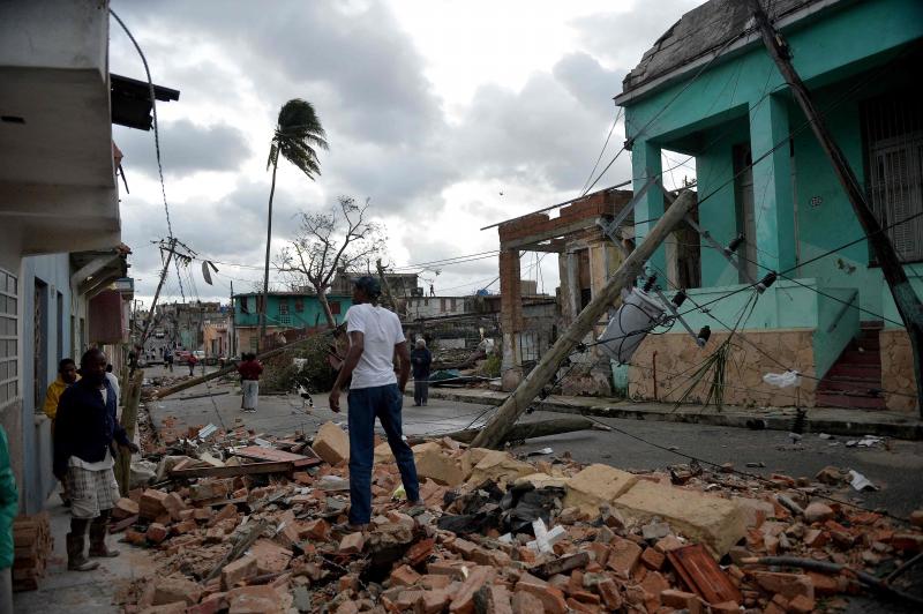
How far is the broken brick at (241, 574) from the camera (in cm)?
379.7
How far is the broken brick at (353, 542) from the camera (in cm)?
407.4
